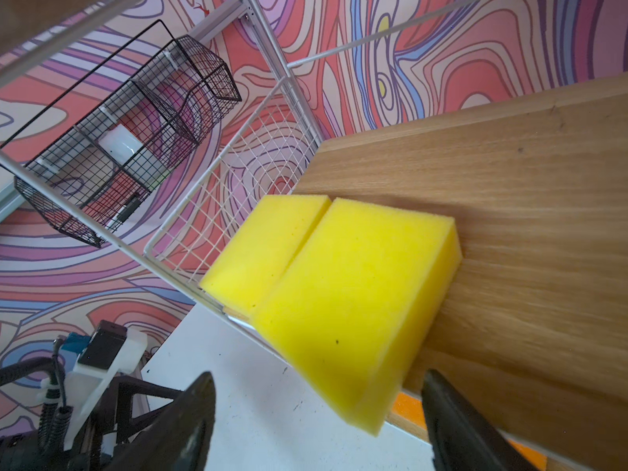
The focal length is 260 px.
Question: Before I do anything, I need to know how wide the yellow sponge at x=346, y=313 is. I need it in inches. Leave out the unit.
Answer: 2.9

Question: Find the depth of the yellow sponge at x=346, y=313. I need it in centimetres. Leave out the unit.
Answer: 11.4

